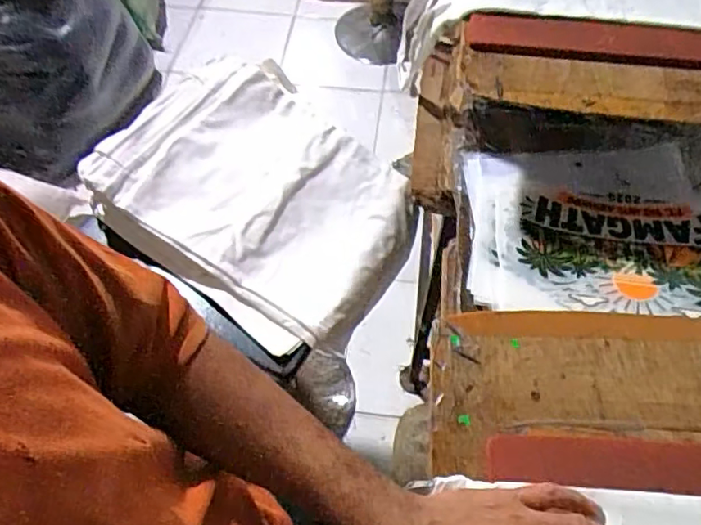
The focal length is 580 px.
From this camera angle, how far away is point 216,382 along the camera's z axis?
0.42m

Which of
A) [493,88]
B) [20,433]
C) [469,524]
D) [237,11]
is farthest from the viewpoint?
[237,11]

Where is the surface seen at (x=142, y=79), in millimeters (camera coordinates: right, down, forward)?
(-750, -658, 2101)

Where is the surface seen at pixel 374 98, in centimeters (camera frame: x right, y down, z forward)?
(9.1, -62.1, 220.8)

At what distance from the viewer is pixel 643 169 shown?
0.84 metres

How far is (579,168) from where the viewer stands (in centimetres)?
81.4

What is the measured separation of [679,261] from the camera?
0.72 metres

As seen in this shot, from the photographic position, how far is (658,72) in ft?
2.29

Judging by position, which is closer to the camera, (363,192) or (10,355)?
(10,355)

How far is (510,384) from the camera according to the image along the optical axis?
496 mm

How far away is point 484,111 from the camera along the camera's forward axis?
0.90 m

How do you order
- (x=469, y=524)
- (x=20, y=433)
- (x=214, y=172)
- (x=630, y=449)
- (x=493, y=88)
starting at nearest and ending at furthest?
(x=20, y=433)
(x=469, y=524)
(x=630, y=449)
(x=493, y=88)
(x=214, y=172)

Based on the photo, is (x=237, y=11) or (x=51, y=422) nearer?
(x=51, y=422)

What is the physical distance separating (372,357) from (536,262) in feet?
3.04

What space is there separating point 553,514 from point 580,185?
0.52m

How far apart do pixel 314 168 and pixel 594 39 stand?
0.41 metres

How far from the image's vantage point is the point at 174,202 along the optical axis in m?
0.81

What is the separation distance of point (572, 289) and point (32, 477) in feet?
2.01

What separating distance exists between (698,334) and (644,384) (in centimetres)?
7.7

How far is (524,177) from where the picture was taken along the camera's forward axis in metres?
0.81

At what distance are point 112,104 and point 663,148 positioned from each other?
1682 millimetres

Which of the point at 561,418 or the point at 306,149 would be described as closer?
the point at 561,418

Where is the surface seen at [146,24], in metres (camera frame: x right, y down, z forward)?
(-0.806, -0.941, 2.303)
